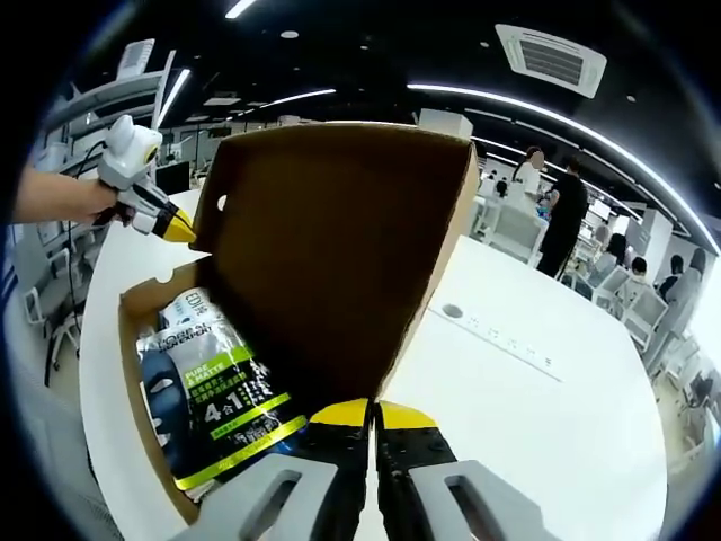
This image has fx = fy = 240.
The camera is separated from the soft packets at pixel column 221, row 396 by 5.6 inches.
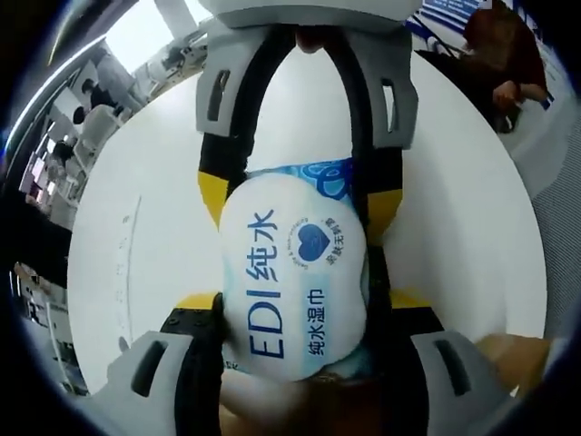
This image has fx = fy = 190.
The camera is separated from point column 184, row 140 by 10.0 inches.
